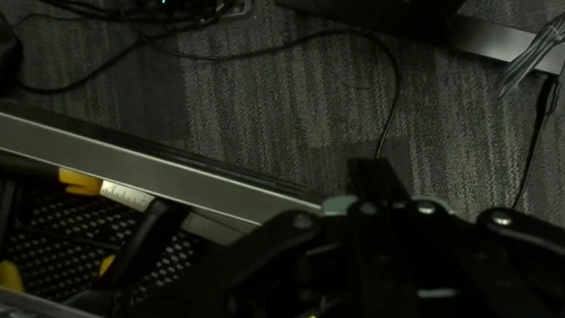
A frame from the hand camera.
Question: From the camera, how far is point (515,155)?
[1] 33.0 centimeters
[2] 96.9 centimeters
[3] 56.5 centimeters
[4] 166.2 centimeters
Answer: 2

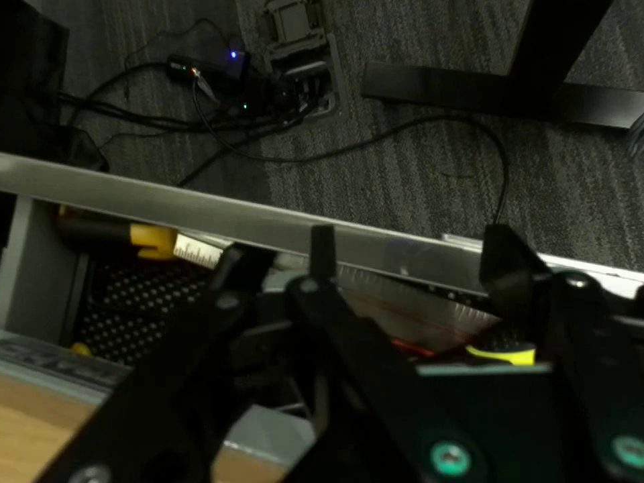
Question: From the camera, how far is point (175,267)?
[1] 28.2 centimeters
[2] 53.8 centimeters
Answer: 1

